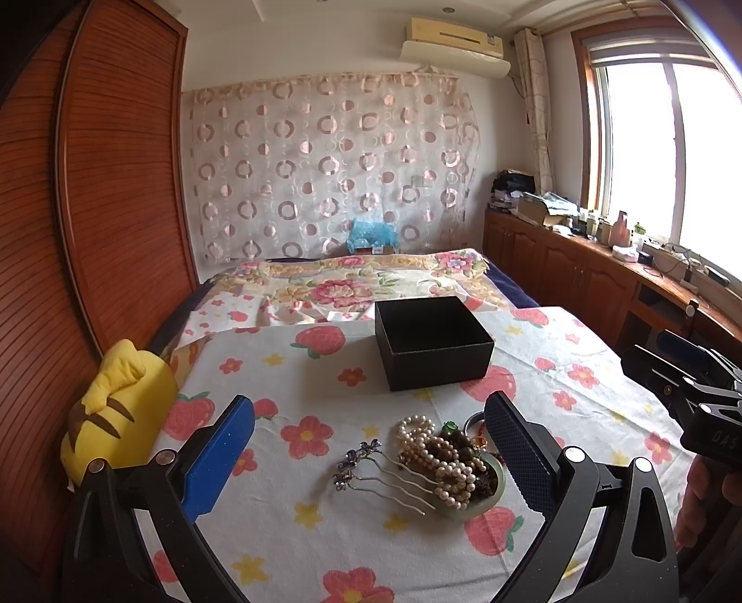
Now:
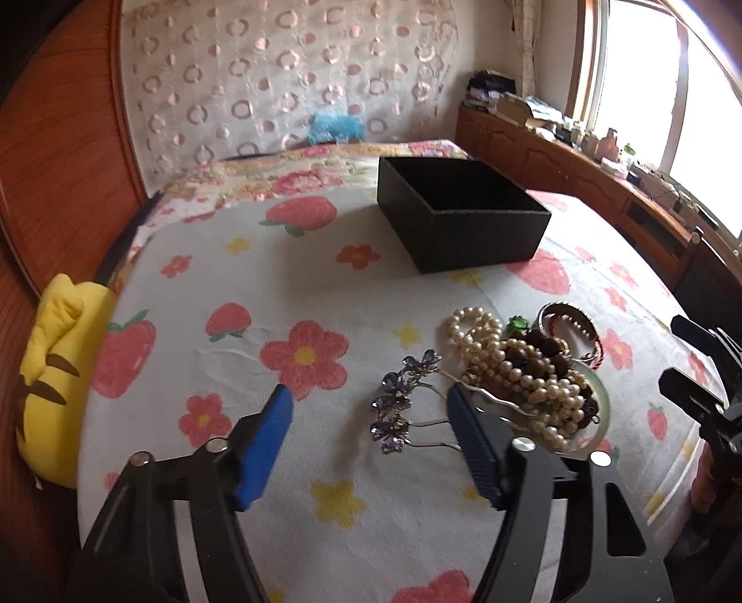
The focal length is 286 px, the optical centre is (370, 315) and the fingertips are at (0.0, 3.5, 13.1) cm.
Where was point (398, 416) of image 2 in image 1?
[348, 472]
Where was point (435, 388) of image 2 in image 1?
[376, 461]
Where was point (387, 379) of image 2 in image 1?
[349, 453]
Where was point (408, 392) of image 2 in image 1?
[357, 460]
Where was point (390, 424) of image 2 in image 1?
[343, 475]
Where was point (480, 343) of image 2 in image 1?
[413, 438]
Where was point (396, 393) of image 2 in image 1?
[351, 460]
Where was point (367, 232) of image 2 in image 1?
[363, 358]
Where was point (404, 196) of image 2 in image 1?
[383, 336]
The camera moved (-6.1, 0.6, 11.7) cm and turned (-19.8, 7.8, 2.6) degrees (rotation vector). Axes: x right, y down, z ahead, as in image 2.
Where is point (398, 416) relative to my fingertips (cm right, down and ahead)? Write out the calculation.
Match in image 1: (348, 472)
Lens distortion: noticeable, but triangulation still works here
Corrected for the turn = (348, 472) rotated by (19.8, -7.8, -2.6) degrees = (317, 363)
Parallax in x = 317 - 398 = -81 px
Pixels from centre = 317 - 370 = -53 px
Depth = (focal length * move right - pixels from centre * move ahead) / parallax = (286 * (-6.1) - (-53) * 11.7) / (-81) = (-1744.6 - (-620.1)) / (-81) = -1124.5 / (-81) = 13.9 cm
Right of the camera: about 1.4 cm
Down from the camera: about 5.1 cm
From the fingertips = (right, down, depth) - fingertips = (1.4, 5.1, 13.9) - (0.0, 3.5, 13.1) = (1.4, 1.6, 0.8) cm
Would the fingertips close on that exact spot? maybe
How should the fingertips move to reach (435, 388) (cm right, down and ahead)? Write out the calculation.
Match in image 1: (376, 461)
Lens distortion: small
Corrected for the turn = (376, 461) rotated by (19.8, -7.8, -2.6) degrees = (342, 352)
Parallax in x = 342 - 435 = -93 px
Pixels from centre = 342 - 370 = -28 px
Depth = (focal length * move right - pixels from centre * move ahead) / parallax = (286 * (-6.1) - (-28) * 11.7) / (-93) = (-1744.6 - (-327.6)) / (-93) = -1417 / (-93) = 15.2 cm
Right of the camera: about 3.6 cm
Down from the camera: about 4.1 cm
From the fingertips = (right, down, depth) - fingertips = (3.6, 4.1, 15.2) - (0.0, 3.5, 13.1) = (3.6, 0.6, 2.1) cm
Would the fingertips close on that exact spot? no
